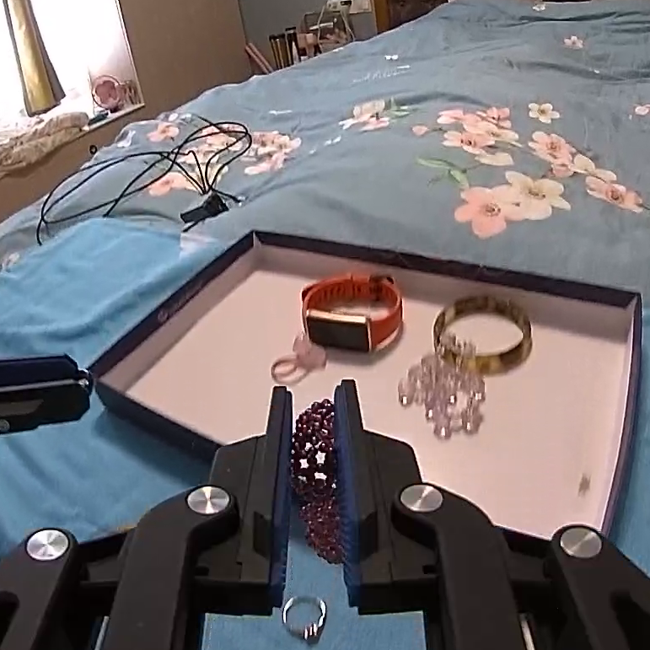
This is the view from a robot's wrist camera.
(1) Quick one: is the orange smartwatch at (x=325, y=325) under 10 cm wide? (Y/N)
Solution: Y
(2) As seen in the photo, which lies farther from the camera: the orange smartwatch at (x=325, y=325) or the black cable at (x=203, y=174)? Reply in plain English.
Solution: the black cable
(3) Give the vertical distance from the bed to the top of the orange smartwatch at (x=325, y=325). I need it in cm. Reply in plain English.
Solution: Its top is 2.4 cm up.
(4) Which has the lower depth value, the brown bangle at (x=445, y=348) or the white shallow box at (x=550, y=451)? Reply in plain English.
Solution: Pretty sure it's the white shallow box.
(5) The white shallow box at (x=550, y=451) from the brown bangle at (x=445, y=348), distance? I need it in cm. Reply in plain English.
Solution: Close to 8.8 cm.
